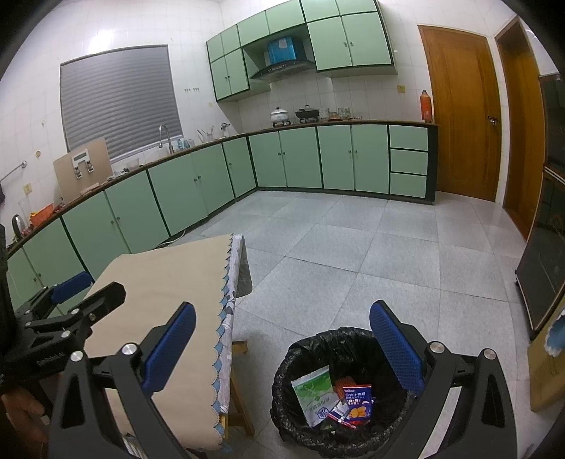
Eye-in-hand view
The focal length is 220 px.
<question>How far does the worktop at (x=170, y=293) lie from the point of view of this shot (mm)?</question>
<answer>Depth: 462 mm.</answer>
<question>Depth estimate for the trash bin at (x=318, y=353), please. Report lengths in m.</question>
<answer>Approximately 0.509 m.</answer>
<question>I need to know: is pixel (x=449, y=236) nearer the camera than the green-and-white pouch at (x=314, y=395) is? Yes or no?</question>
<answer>no</answer>
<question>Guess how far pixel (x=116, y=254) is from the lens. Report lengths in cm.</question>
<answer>143.3 cm.</answer>
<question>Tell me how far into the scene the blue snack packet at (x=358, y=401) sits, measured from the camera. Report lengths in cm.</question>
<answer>Looks like 45.9 cm.</answer>
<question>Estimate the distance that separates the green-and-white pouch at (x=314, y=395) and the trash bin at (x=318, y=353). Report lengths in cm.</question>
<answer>Estimated: 13.1 cm.</answer>
